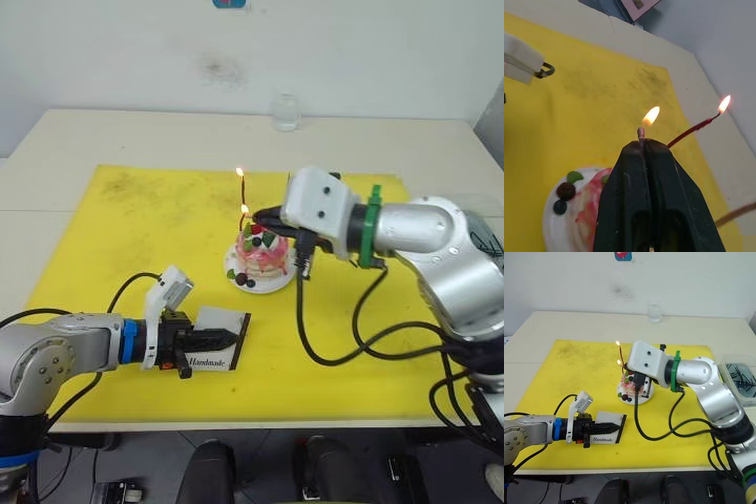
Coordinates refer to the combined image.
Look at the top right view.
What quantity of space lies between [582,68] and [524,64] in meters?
0.229

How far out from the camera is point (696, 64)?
80.2cm

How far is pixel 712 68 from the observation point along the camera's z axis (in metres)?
0.782

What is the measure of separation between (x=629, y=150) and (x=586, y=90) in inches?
11.59

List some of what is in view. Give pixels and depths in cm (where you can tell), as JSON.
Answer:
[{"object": "lit candle", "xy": [691, 129]}, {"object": "short burning match", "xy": [642, 132], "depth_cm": 11.1}]

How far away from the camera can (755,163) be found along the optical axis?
1.915 ft

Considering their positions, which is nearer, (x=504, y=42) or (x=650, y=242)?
(x=650, y=242)

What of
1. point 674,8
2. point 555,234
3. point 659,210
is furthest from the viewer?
point 674,8

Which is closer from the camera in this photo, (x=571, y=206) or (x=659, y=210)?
(x=659, y=210)

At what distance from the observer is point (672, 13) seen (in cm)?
100.1

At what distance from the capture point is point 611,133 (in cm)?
32.9

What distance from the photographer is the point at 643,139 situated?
0.100 meters

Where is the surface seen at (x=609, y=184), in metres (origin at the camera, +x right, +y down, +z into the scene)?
(-0.007, 0.019, 0.069)

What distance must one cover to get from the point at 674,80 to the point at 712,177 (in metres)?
0.309

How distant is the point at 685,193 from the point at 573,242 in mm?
171

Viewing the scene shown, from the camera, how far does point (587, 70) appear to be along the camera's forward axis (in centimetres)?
39.1

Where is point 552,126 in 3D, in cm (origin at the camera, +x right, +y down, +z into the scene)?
(-10.4, 0.1, 27.5)

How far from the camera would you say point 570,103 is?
12.48 inches
